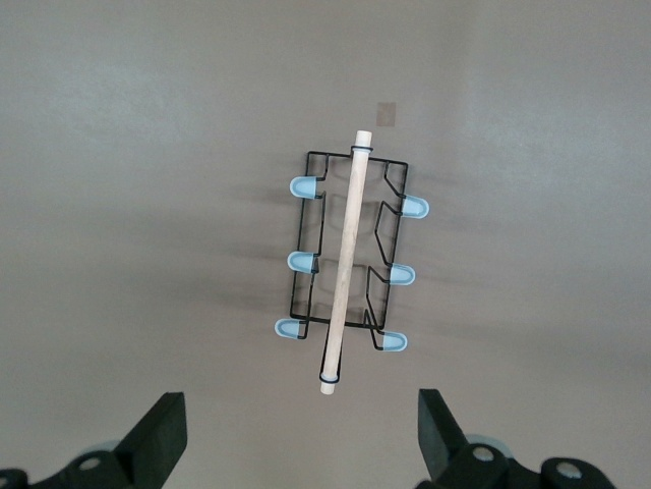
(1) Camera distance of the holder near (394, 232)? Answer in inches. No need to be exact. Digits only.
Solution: 21
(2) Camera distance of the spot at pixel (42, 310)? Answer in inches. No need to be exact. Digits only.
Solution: 23
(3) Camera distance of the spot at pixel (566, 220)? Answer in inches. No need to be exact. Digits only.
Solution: 20
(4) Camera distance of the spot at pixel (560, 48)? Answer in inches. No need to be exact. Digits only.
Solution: 19
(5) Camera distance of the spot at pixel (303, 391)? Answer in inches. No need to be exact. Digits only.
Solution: 23
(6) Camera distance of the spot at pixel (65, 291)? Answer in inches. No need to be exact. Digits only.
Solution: 22
